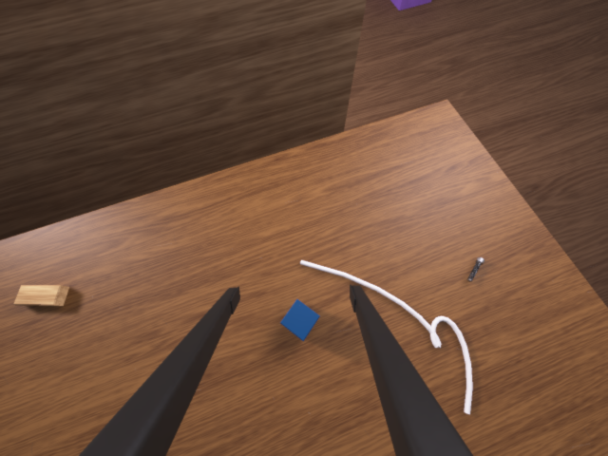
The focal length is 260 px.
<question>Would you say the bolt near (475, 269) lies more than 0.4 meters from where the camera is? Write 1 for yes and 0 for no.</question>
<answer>0</answer>
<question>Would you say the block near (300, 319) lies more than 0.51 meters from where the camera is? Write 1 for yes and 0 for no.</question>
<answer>0</answer>
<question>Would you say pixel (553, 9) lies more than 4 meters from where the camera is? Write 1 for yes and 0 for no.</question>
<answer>0</answer>
